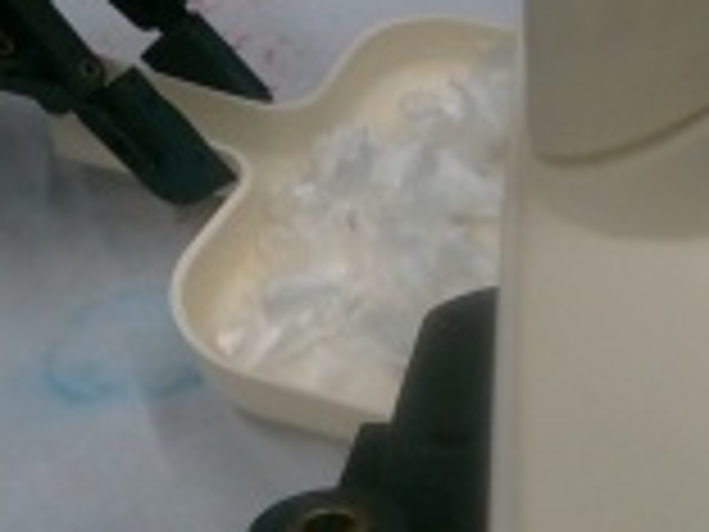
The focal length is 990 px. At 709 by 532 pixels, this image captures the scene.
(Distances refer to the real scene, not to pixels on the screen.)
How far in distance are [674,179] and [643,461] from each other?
38 millimetres

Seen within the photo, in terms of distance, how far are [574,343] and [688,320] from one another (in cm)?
1.1

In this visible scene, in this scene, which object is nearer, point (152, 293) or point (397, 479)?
point (397, 479)

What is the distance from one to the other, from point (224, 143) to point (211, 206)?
0.091 feet

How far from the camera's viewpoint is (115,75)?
28.0 cm

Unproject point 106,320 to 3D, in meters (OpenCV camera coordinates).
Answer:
(-0.066, 0.016, 0.290)

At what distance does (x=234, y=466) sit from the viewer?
0.801ft

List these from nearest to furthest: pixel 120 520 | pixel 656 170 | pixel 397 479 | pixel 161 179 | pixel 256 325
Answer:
pixel 397 479, pixel 656 170, pixel 120 520, pixel 256 325, pixel 161 179

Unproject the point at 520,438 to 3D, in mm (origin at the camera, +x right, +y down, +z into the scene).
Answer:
(14, 15, 81)

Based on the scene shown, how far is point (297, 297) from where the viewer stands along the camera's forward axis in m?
0.26

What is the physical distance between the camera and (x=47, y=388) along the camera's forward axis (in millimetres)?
274

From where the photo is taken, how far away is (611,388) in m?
0.08

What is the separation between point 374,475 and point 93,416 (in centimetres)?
19.3

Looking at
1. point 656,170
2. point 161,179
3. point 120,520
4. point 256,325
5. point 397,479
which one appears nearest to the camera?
point 397,479

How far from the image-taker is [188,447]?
0.825 feet

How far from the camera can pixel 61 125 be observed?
29.4cm

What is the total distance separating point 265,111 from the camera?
0.30 meters

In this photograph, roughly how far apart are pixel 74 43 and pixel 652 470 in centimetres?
22.9

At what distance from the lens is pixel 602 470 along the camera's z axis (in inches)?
3.03

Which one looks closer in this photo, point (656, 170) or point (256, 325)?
point (656, 170)

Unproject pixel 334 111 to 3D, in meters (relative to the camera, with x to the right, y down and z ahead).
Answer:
(-0.004, -0.046, 0.308)

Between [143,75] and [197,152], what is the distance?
0.94 inches

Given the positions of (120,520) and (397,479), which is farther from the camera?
(120,520)
